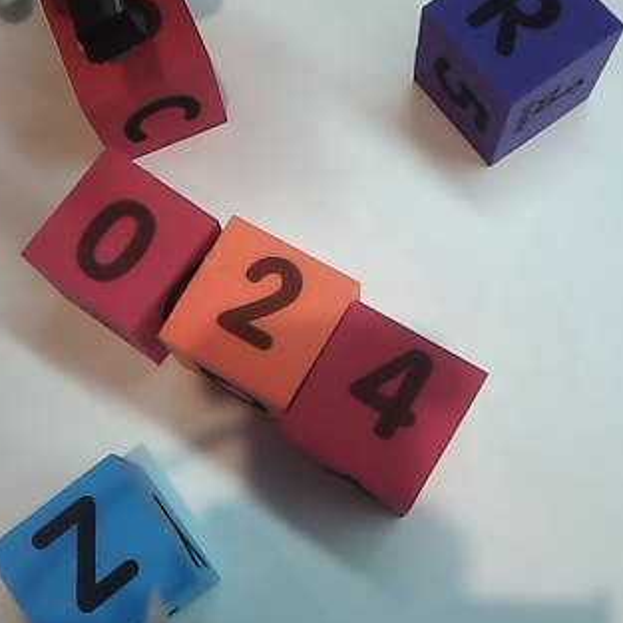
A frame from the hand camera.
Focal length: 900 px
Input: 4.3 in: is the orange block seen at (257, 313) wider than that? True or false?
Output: false
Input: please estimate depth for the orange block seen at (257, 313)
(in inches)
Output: approx. 11.9 in
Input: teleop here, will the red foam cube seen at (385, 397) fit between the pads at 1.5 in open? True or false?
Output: false
